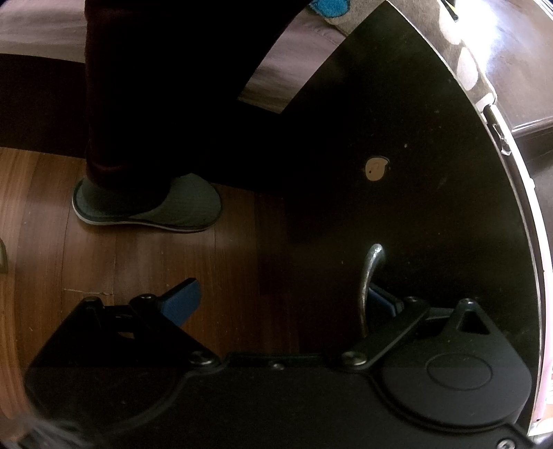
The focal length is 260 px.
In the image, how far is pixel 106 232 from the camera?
0.40 m

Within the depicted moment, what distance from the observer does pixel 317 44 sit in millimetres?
253

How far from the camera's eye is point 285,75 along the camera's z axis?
0.963 ft

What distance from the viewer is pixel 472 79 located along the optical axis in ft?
1.07

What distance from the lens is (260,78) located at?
0.29 meters

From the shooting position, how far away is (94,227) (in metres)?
0.39
